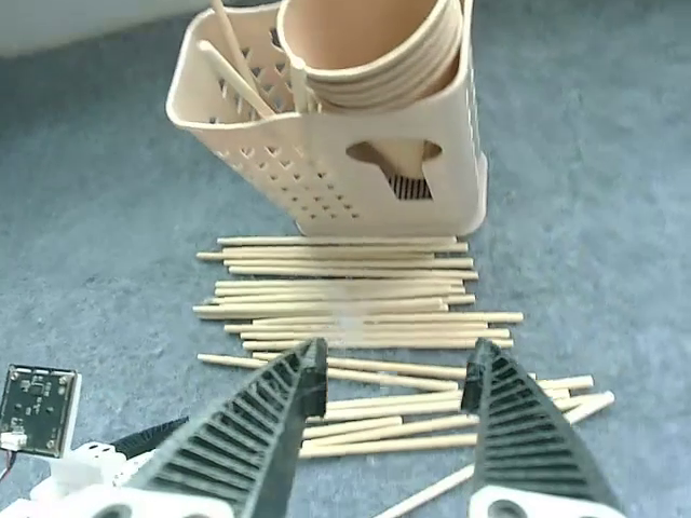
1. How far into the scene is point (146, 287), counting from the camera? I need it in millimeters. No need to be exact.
408
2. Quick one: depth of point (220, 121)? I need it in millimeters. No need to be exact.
288
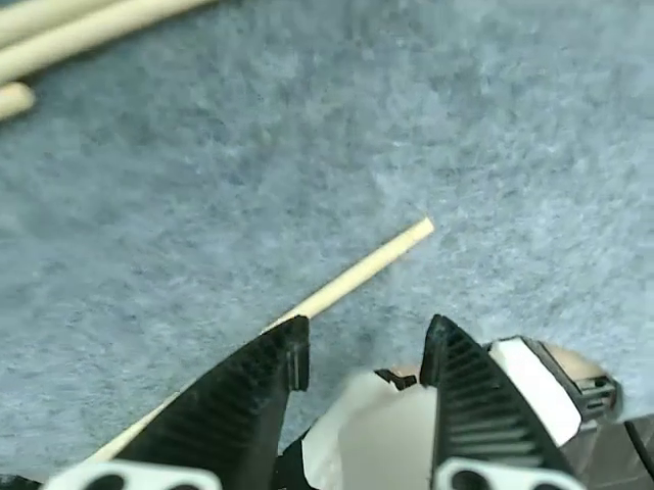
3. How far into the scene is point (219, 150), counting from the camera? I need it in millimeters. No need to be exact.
110
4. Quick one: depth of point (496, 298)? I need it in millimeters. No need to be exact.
150
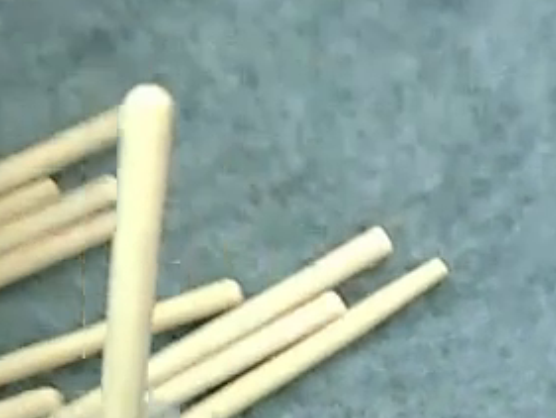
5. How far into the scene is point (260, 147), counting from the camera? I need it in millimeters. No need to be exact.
181
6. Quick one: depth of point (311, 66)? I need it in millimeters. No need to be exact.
178
